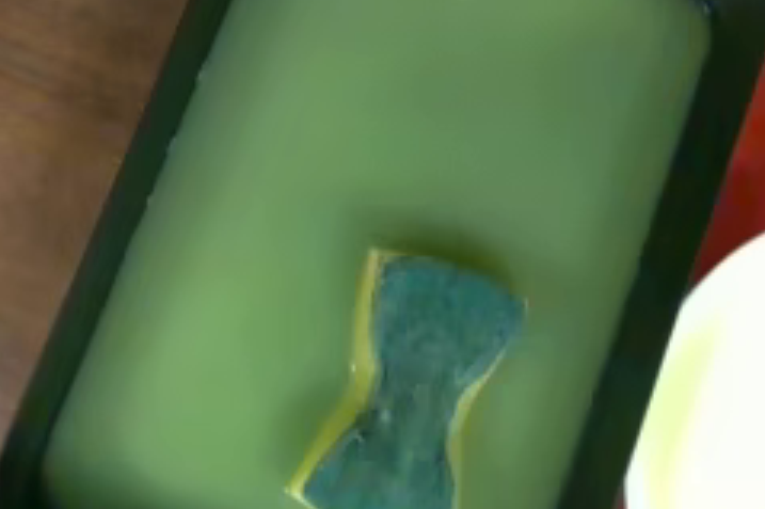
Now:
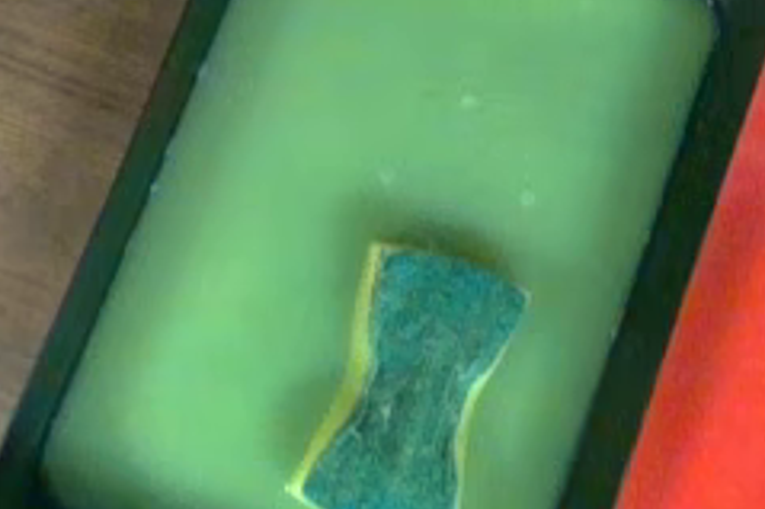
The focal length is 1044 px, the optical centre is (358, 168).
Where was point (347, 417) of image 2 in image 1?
[351, 423]
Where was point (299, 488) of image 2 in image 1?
[298, 493]
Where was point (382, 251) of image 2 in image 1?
[381, 257]
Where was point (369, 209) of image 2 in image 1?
[368, 216]
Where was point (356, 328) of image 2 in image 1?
[359, 334]
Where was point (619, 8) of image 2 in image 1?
[616, 15]
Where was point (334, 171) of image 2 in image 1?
[332, 177]
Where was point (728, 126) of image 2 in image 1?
[725, 132]
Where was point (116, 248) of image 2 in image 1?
[115, 255]
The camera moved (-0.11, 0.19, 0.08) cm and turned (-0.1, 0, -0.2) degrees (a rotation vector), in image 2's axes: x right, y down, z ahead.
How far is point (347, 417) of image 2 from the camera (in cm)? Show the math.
In image 1: (351, 423)
Lens distortion: small
With the camera's turn undone = (351, 423) rotated by (0.1, 0, 0.2) degrees = (350, 421)
Disparity in y = 421 - 417 = 4 px, too small to triangulate
Estimated depth ~ 35.5 cm
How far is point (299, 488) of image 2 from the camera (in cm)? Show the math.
In image 1: (298, 493)
Lens distortion: small
With the camera's turn undone = (298, 493) rotated by (0.1, 0, 0.2) degrees = (297, 491)
Disparity in y = 491 - 488 = 3 px, too small to triangulate
Estimated depth ~ 35.3 cm
